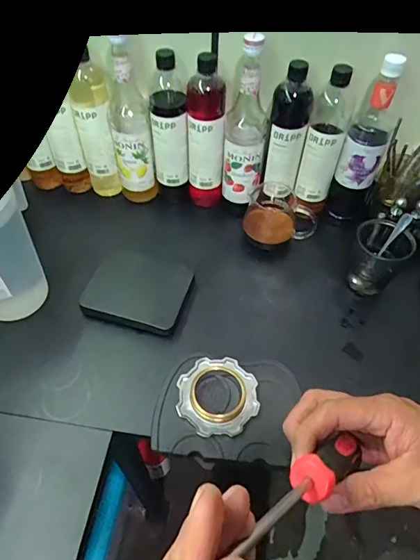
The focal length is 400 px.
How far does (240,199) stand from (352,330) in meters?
0.307

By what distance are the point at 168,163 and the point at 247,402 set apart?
1.425ft

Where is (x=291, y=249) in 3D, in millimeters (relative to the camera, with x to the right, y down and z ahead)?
(147, -55, 732)

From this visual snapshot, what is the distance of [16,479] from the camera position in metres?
0.520

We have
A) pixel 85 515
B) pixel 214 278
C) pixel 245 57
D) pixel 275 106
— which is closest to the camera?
pixel 85 515

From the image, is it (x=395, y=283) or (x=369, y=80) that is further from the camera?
(x=395, y=283)

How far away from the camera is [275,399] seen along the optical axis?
568 millimetres

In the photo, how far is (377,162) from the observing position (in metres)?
0.654

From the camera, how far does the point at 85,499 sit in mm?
505

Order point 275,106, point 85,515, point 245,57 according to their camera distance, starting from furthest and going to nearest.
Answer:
point 275,106 → point 245,57 → point 85,515

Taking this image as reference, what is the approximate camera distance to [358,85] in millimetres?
563

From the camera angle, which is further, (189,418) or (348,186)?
(348,186)

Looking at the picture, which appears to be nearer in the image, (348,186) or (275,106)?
(275,106)

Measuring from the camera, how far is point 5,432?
0.543m

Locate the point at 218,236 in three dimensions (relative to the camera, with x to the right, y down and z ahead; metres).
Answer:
(0.016, -0.080, 0.748)

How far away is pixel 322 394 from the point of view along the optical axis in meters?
0.309

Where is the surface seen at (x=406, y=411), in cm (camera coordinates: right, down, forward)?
(13.5, 9.0, 27.7)

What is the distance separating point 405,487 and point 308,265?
1.633 ft

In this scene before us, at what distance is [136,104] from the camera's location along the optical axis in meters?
0.672

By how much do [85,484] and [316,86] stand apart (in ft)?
2.074

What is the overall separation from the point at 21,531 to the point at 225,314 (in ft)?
1.278

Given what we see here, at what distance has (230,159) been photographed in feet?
2.271

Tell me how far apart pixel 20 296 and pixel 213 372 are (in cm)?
31.7
